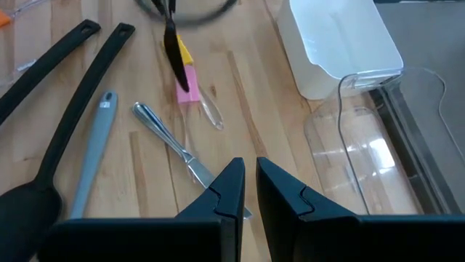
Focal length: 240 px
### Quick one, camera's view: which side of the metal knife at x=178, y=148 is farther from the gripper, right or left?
Left.

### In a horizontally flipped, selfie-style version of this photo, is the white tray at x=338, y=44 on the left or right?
Left.

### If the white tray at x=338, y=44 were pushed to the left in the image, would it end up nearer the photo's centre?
Yes.

